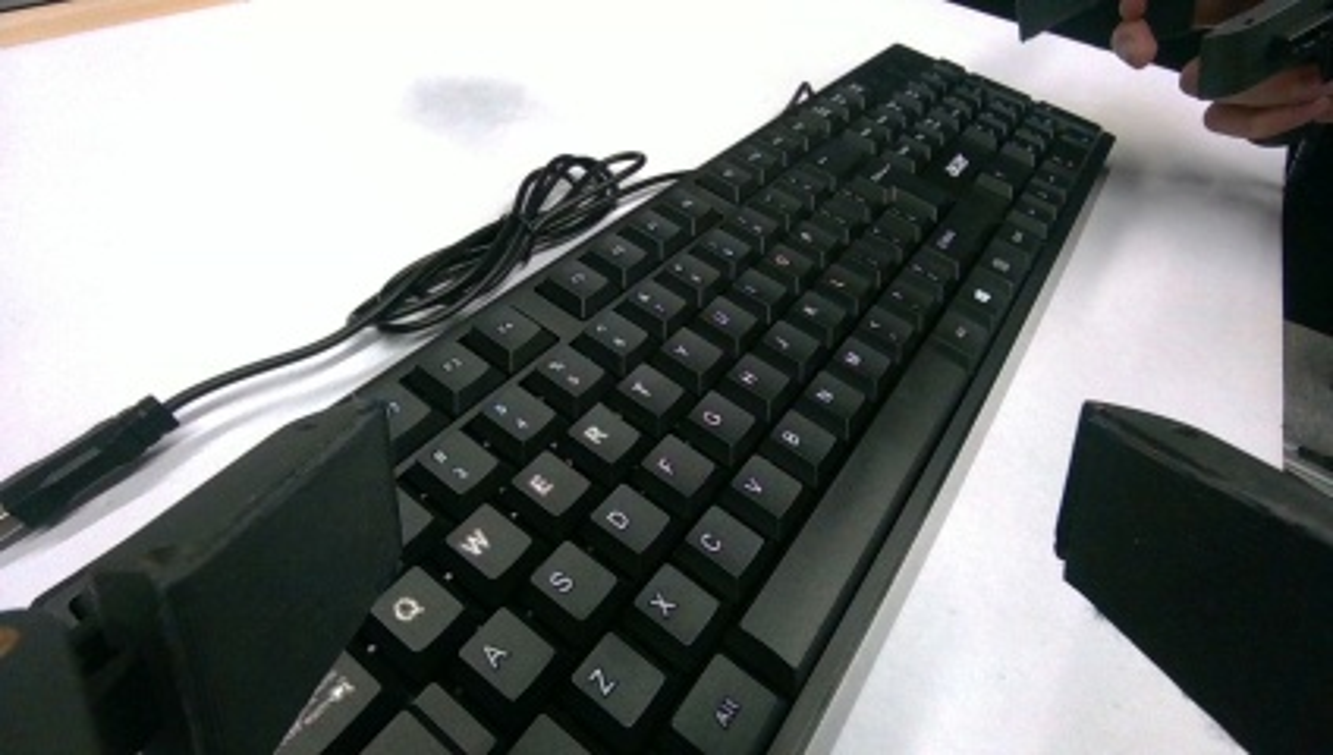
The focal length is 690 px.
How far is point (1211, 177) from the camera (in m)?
0.357
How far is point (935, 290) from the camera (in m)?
0.228
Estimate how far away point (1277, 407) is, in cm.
24.1
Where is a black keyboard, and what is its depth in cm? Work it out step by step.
Location: (683, 423)
Edges: (464, 322), (906, 549)
Size in the image = √((906 - 464)² + (549 - 322)²) = 497 px
Real size ≈ 12.8 cm
Distance = focal length × real size / size in the image = 690 × 12.8 / 497 = 17.8 cm
